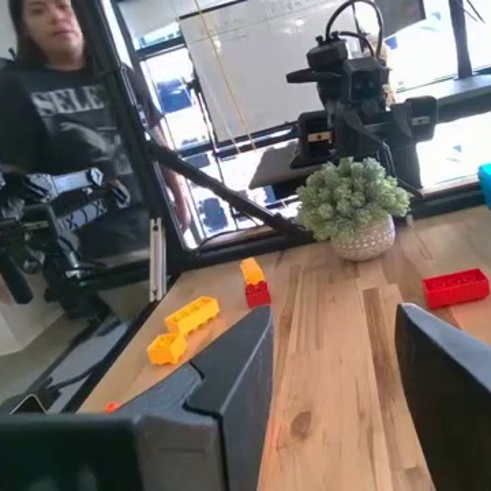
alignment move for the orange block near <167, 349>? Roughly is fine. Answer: The lateral and vertical move bringing the gripper in line with the orange block near <167, 349> is 6 inches left and 9 inches down.
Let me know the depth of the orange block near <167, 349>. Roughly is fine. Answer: The orange block near <167, 349> appears at a camera distance of 20 inches.
